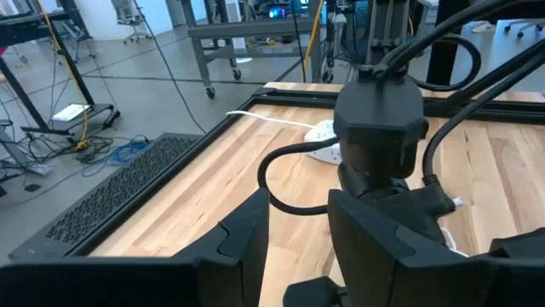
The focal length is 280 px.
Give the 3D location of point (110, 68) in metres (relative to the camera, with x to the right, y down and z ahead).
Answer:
(-2.666, -1.416, 4.432)

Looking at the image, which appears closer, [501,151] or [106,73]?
[501,151]

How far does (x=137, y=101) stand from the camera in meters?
3.28

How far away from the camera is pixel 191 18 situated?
257.7cm

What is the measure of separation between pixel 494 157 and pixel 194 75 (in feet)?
11.92

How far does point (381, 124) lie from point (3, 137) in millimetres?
3019

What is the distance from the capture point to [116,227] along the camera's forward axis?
0.49 metres

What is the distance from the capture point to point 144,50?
16.663 feet

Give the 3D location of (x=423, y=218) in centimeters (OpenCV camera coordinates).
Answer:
(9.0, 3.8, 16.6)

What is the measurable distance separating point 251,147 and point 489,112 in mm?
543

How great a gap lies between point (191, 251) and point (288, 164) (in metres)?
0.53

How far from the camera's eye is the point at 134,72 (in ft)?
13.33

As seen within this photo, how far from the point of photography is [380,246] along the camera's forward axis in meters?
0.07

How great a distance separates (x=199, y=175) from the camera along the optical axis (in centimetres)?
58.9

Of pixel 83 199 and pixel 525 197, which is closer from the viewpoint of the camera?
pixel 525 197

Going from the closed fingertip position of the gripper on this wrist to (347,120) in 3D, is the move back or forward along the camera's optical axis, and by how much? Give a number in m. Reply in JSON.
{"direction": "forward", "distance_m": 0.098}

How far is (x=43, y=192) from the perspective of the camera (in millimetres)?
2038

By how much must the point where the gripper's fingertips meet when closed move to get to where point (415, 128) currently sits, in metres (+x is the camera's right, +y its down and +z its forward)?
(0.090, -0.039, 0.086)

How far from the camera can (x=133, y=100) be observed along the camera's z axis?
3.32m

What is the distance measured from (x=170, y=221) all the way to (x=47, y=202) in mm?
2037

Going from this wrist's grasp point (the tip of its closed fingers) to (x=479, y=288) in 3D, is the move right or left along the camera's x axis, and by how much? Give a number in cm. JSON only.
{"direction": "right", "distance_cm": 1.9}

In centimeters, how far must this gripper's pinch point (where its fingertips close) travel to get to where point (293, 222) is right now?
35.4

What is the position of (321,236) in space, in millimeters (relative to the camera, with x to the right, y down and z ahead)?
(71, 122, 421)

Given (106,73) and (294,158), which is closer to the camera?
(294,158)

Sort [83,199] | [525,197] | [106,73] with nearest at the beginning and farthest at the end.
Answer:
[525,197] < [83,199] < [106,73]

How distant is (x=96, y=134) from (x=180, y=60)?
2121 millimetres

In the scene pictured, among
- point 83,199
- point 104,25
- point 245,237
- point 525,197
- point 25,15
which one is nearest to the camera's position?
point 245,237
